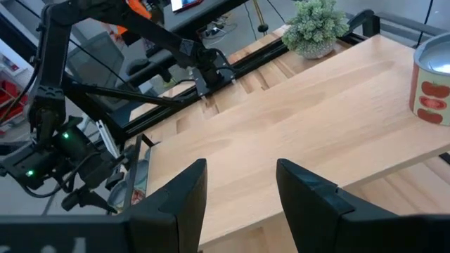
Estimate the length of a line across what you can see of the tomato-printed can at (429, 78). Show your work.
Actual size: about 7.4 cm
Opposite edges: (429, 40), (429, 121)
Size in pixels = 121 - 40 = 81 px
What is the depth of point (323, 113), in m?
0.28
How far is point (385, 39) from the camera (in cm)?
32.6
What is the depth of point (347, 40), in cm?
59.1
